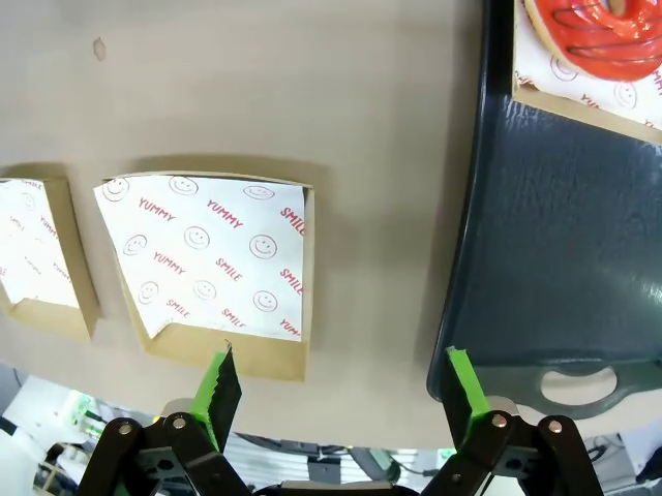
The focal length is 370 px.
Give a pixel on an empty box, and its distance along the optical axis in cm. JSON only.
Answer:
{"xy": [206, 259], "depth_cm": 24.6}

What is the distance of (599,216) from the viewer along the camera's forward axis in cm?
19.7

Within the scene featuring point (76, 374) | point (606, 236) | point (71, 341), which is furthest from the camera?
point (76, 374)

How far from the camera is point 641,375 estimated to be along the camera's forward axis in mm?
250

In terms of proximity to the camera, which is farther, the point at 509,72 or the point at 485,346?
the point at 485,346

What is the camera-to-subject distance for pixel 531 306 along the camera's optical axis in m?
0.23

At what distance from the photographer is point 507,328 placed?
246 millimetres

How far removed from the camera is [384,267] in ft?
0.78

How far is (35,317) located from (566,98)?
0.45 meters

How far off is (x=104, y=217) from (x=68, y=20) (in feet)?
0.47

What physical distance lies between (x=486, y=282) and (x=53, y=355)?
0.45 metres

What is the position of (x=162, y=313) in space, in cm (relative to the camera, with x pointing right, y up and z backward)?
(-13.1, -4.3, -26.9)

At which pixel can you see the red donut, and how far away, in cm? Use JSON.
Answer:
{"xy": [605, 37], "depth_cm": 11.9}

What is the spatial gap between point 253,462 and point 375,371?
0.52m

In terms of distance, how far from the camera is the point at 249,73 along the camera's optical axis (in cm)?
18.7

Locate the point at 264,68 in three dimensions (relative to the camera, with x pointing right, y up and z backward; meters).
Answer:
(-0.037, 0.103, -0.185)

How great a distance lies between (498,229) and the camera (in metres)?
0.21

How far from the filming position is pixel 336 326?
26.5 centimetres

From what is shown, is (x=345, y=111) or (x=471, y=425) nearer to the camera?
(x=471, y=425)
